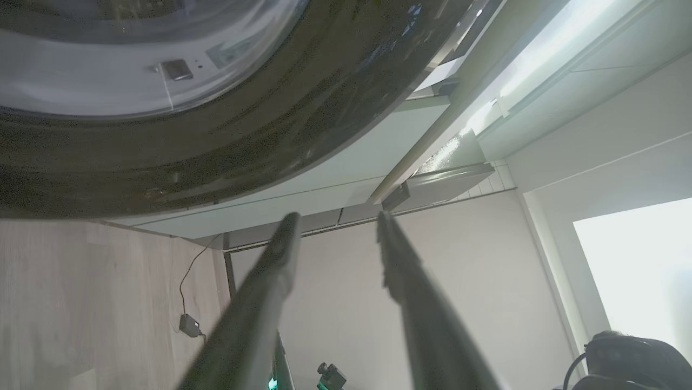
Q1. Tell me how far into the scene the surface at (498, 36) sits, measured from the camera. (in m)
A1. Maybe 0.333 meters.

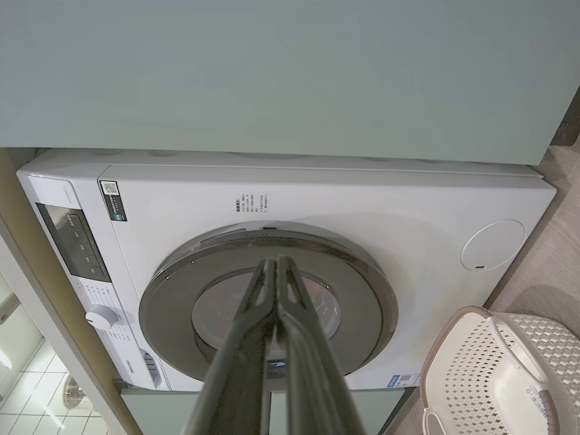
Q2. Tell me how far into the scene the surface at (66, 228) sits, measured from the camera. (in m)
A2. Maybe 0.448 meters.

